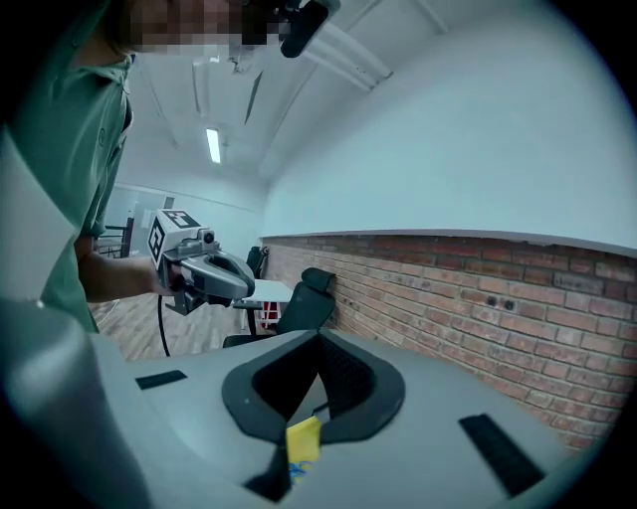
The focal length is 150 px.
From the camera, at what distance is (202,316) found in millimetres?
1915

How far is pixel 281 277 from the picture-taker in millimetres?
2087

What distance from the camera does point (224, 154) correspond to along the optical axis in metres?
2.788

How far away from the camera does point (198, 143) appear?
2.583 metres

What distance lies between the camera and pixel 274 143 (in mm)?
2255

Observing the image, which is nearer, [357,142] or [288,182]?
[357,142]

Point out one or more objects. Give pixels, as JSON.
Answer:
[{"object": "panel", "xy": [303, 439]}]

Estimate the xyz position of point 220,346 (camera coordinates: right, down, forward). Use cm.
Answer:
(-111.6, 104.2, 139.4)

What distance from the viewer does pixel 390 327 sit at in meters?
0.666

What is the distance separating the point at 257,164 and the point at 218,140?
3.903 feet

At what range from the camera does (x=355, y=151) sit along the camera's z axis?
923 millimetres

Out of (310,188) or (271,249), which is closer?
(310,188)

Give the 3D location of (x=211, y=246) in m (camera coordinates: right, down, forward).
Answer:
(-0.175, -0.016, 0.217)

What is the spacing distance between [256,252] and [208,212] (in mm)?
1761

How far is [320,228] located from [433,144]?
866mm

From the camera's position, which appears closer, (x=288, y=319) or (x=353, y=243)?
(x=353, y=243)

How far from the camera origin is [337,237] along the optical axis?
1.150m

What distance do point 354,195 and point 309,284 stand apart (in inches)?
28.24
